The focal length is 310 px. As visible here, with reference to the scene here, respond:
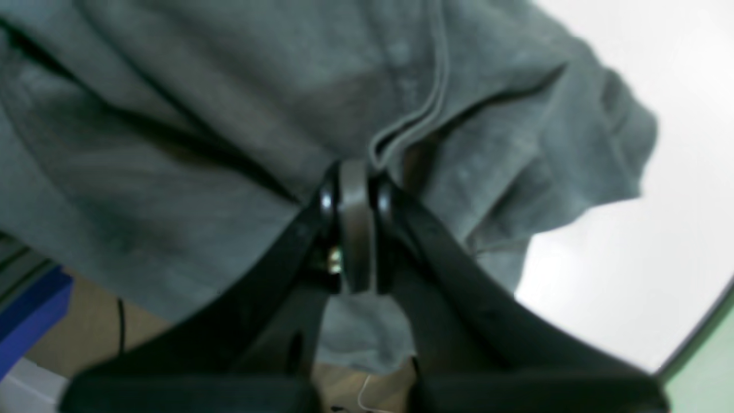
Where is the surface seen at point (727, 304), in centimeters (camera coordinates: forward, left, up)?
(19.2, -22.6, -6.1)

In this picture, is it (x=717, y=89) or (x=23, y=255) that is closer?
(x=717, y=89)

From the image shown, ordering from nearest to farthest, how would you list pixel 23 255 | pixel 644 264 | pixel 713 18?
pixel 713 18 < pixel 644 264 < pixel 23 255

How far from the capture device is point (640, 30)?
12.3 cm

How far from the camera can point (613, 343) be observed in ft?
0.633

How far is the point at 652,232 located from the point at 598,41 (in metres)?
0.106

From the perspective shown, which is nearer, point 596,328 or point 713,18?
point 713,18

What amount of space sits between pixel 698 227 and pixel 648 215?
0.117 feet

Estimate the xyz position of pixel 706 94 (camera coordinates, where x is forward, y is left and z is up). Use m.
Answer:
(0.138, -0.152, 0.050)

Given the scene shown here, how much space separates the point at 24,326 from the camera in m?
0.237

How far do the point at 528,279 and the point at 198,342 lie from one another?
16.0 centimetres

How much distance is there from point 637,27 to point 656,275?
0.135m

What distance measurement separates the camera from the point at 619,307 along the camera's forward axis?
181mm

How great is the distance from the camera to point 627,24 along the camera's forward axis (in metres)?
0.122

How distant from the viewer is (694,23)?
125 millimetres

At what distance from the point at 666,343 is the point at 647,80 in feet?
0.574

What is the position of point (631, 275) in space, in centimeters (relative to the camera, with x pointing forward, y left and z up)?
(17.3, -14.7, -3.8)

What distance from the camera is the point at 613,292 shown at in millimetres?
176

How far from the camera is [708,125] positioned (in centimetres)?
14.3

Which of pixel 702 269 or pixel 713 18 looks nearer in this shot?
pixel 713 18

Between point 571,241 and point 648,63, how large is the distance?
0.084 metres

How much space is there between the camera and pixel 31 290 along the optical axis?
250 mm

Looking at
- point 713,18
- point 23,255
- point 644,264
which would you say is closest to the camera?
point 713,18
